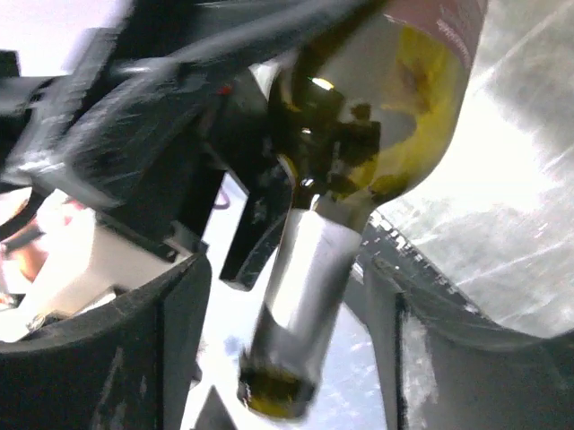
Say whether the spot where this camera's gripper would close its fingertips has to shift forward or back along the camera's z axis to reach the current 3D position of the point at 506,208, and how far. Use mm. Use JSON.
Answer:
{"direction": "forward", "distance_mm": 126}

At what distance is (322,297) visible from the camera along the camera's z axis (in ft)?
0.398

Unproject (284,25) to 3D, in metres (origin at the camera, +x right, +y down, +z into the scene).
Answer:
(-0.001, -0.055, 0.111)

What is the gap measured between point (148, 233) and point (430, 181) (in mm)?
251

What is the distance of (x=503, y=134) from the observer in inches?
10.53

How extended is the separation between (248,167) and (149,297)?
110 mm

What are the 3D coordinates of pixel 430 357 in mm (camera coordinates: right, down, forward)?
(27, 27, 72)

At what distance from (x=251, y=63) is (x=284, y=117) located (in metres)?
0.021

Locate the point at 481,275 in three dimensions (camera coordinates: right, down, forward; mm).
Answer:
(153, 48, 301)

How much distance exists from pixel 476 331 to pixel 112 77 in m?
0.111

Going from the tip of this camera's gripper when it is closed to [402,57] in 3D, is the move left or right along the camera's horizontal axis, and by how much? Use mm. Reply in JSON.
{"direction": "right", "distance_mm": 35}

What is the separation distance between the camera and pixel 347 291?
0.421 metres

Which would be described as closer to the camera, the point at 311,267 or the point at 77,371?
the point at 77,371

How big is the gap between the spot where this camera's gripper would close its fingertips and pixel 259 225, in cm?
4.8

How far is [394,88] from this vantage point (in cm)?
11.8

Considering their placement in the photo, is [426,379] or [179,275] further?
[179,275]

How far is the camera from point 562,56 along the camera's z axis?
232 mm

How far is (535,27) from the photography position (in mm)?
240

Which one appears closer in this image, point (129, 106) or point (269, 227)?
point (129, 106)

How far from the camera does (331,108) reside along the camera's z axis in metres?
0.120

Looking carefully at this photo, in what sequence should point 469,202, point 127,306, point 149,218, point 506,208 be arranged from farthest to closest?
point 469,202
point 506,208
point 149,218
point 127,306

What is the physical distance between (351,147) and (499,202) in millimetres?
209

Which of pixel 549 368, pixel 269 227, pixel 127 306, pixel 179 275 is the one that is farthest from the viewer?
pixel 269 227

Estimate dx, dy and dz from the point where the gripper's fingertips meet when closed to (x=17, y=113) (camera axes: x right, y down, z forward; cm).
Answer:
(-11.6, -6.2, 2.1)

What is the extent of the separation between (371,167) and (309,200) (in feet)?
0.073

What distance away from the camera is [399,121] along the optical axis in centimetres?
12.0

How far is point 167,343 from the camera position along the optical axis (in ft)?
0.331
